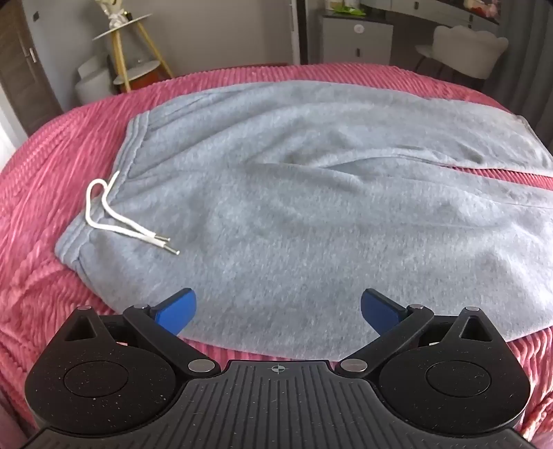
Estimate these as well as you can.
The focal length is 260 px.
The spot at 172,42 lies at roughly 1.452 m from the camera.
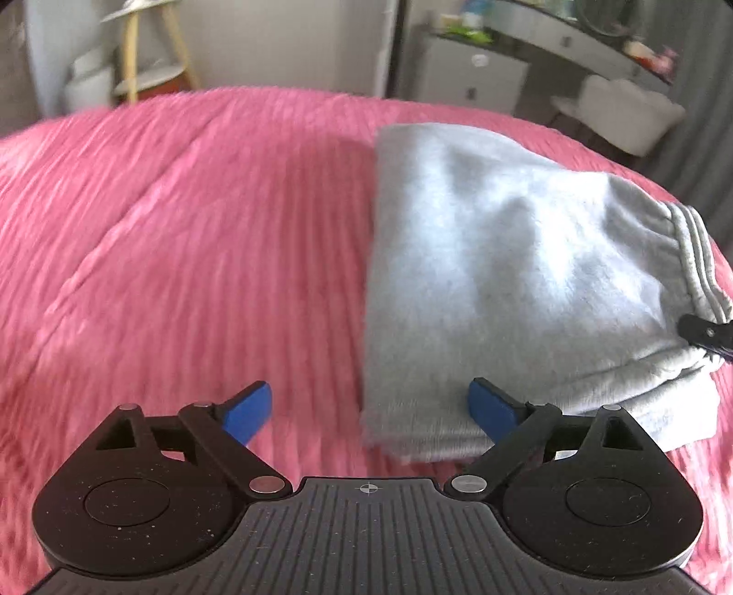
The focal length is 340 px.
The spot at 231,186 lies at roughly 0.290 m from the camera.
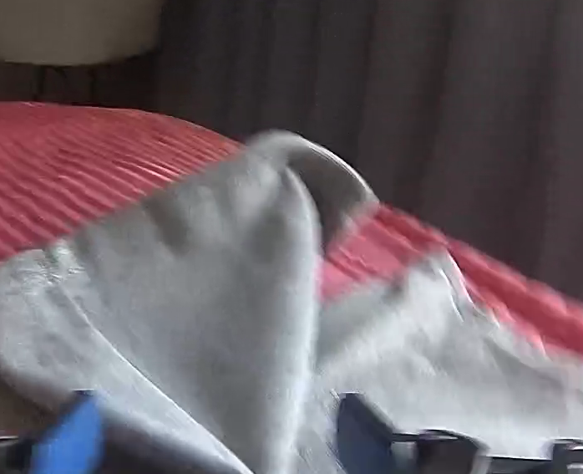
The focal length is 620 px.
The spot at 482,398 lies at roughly 0.216 m from the camera.
